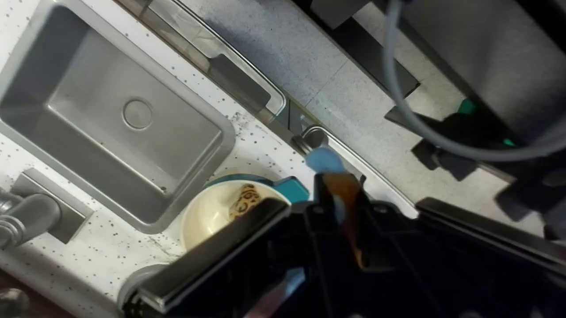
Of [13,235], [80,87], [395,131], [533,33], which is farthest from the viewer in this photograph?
[395,131]

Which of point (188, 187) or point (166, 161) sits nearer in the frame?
point (188, 187)

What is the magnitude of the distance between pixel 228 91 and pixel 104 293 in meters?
0.332

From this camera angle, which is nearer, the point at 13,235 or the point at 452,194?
the point at 13,235

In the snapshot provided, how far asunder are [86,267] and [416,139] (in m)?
0.852

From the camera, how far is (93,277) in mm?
445

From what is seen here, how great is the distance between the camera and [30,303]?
436mm

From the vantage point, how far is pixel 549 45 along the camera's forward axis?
0.440 ft

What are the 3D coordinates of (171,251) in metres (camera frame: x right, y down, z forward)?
(-0.146, 0.122, 0.428)

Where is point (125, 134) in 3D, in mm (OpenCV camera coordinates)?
(-219, -35, 453)

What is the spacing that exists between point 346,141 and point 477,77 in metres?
0.814

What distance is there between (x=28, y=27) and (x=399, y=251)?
0.438 meters

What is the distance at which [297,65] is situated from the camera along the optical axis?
2.952 feet

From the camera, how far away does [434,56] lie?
0.486 ft

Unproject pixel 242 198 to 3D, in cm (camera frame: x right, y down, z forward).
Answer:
(-4.4, 4.4, 35.7)

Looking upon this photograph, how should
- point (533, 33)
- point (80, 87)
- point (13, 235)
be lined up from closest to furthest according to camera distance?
point (533, 33) → point (13, 235) → point (80, 87)

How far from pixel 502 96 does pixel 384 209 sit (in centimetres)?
7.7

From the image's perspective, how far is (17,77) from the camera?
38.3 centimetres

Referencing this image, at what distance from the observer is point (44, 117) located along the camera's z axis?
430mm

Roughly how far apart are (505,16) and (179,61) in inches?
11.95

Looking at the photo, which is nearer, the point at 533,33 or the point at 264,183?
the point at 533,33

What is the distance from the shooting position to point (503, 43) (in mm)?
137

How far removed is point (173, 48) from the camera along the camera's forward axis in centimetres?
35.3
